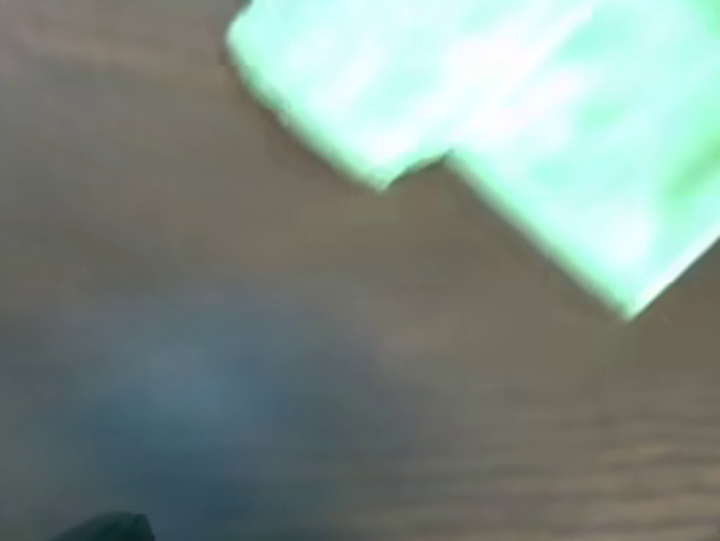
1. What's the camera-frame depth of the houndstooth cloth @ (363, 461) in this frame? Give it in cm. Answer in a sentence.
This photo doesn't show any houndstooth cloth.
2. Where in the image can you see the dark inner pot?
I don't see the dark inner pot anywhere in the frame.
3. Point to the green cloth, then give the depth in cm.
(550, 61), 35 cm
